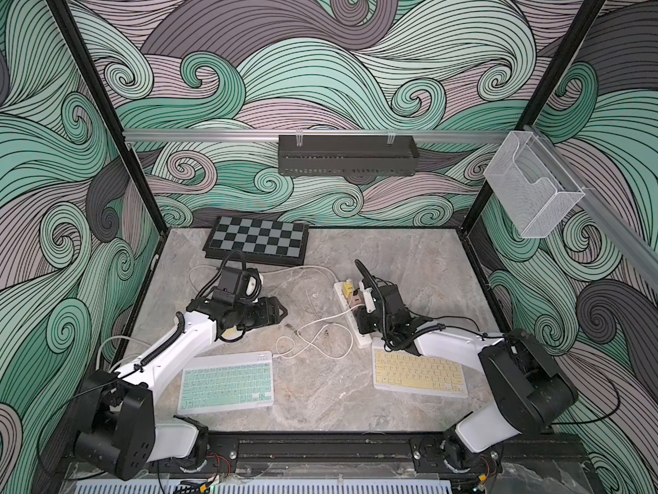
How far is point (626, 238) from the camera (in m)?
0.637
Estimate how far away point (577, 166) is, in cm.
78.4
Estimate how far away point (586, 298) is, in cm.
76.3
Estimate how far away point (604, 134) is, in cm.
72.0
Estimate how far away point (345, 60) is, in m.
0.835
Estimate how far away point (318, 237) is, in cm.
121.9
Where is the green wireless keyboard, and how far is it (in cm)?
(246, 379), 86.5 cm
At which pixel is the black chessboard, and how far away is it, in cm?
(259, 239), 115.7 cm
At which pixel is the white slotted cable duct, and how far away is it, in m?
(118, 489), 0.712 m
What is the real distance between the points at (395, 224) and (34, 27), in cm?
117.3
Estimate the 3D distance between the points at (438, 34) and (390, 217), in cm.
60.4
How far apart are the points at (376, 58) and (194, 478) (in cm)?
112.0
